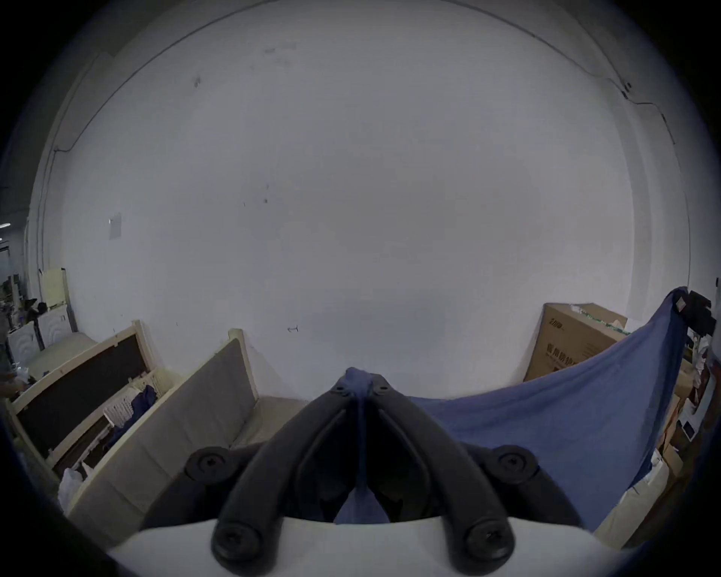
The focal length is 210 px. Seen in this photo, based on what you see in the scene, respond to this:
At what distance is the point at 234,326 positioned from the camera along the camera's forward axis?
0.88 m

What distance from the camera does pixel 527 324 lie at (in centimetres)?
88.1

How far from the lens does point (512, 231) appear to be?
30.64 inches

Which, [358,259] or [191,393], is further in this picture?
[358,259]

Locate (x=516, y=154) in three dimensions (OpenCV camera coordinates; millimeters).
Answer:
(726, -629, 692)

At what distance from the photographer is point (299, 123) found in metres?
0.69

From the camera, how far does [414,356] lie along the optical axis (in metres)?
0.91

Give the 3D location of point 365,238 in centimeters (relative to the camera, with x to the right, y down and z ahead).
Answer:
(1.9, -19.3, 79.9)

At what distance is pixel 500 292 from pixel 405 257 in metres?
0.49

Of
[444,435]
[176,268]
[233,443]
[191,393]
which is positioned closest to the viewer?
[444,435]

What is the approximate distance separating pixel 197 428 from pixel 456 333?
3.560ft

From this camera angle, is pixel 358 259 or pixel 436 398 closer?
pixel 358 259

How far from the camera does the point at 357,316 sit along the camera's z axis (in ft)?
2.84

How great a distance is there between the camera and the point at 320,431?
65mm

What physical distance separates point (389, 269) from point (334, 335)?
1.173 ft

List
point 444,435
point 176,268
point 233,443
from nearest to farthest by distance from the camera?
point 444,435 < point 233,443 < point 176,268

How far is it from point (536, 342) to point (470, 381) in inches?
17.74

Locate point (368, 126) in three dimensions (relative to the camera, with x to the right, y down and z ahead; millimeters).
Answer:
(30, -653, 695)

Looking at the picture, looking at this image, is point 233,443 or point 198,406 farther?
point 233,443

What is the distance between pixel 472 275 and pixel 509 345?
45.8cm

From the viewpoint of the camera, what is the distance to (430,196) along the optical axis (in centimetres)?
75.7

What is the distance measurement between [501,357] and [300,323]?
1.01 m

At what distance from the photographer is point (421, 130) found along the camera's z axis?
69.4 cm
